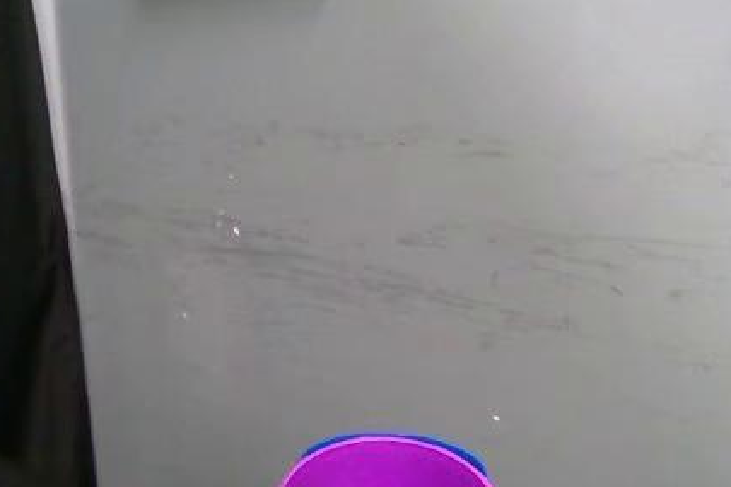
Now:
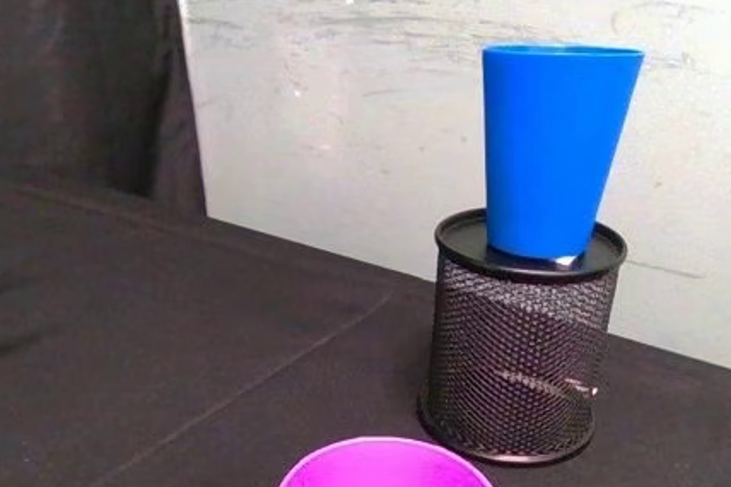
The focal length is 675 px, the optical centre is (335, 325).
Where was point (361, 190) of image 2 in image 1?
[251, 418]
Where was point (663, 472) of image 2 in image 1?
out of view
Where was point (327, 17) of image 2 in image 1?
[214, 246]
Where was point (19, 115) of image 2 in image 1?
out of view
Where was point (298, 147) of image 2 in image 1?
[185, 369]
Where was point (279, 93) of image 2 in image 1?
[166, 312]
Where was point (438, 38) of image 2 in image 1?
[324, 277]
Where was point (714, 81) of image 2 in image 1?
[597, 346]
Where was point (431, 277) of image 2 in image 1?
out of view
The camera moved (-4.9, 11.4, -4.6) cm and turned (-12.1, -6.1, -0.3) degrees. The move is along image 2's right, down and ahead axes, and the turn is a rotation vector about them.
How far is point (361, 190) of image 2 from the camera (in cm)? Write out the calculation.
Same point in image 1: (251, 418)
Lens distortion: small
Corrected for the turn = (251, 418) rotated by (12.1, 6.1, 0.3) degrees = (324, 274)
Disparity in y = 274 − 190 = 84 px
Pixels from centre = 274 − 325 = -51 px
Depth = (focal length × move down − pixels from centre × move ahead) ÷ disparity = (675 × 11.4 − (-51) × (-4.6)) ÷ 84 = (7695 − 234.6) ÷ 84 = 7460.4 ÷ 84 = 88.8 cm
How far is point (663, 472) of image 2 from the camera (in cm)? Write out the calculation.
Same point in image 1: out of view, so can't triangulate
Depth ≈ 31.2 cm
